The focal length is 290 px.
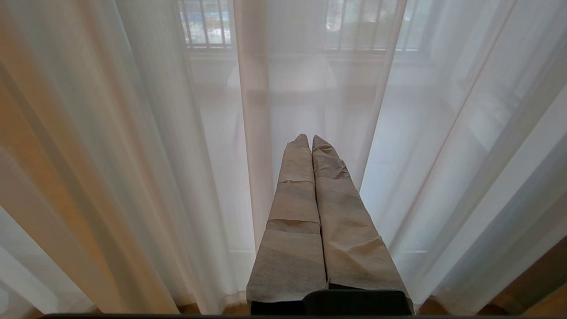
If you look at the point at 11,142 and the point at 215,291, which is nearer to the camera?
the point at 11,142

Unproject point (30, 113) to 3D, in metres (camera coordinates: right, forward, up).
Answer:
(-0.411, 0.474, 0.074)

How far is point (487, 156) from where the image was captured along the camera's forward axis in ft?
2.206

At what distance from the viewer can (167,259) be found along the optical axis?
837 millimetres

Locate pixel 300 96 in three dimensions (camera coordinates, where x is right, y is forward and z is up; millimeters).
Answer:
(34, 587, 126)

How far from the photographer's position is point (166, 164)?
0.657m

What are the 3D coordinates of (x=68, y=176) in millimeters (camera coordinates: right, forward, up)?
(-410, 557, -33)

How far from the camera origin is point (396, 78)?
56.6 centimetres

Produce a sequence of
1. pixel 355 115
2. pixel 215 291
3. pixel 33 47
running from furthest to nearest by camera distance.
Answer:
pixel 215 291, pixel 355 115, pixel 33 47

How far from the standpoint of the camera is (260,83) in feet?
1.833

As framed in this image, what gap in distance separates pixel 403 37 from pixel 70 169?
2.171 feet

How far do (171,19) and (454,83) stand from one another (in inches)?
20.93

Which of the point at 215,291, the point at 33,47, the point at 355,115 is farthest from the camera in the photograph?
the point at 215,291

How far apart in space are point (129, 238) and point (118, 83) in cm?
39.1

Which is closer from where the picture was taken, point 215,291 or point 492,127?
point 492,127

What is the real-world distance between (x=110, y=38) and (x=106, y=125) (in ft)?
0.561

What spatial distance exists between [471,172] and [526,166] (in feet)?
0.390

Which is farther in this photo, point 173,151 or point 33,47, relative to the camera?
point 173,151

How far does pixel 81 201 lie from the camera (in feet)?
1.959

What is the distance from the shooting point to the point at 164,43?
504mm

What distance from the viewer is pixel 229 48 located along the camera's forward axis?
0.517m

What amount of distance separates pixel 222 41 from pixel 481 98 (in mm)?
519

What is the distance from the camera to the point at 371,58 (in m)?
0.542
